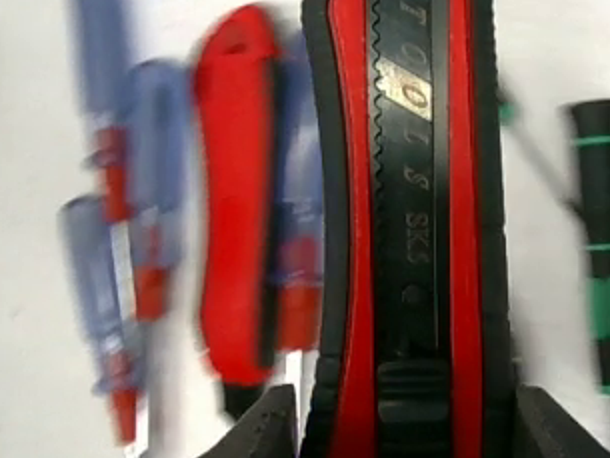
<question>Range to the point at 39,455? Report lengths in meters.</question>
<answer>0.362</answer>
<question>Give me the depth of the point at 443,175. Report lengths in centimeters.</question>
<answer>13.2</answer>
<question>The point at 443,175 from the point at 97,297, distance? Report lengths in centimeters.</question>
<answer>22.9</answer>
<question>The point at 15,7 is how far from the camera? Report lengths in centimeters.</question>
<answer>37.1</answer>
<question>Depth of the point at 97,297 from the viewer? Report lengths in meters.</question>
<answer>0.331</answer>
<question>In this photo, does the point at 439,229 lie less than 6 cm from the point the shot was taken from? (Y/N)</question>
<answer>N</answer>
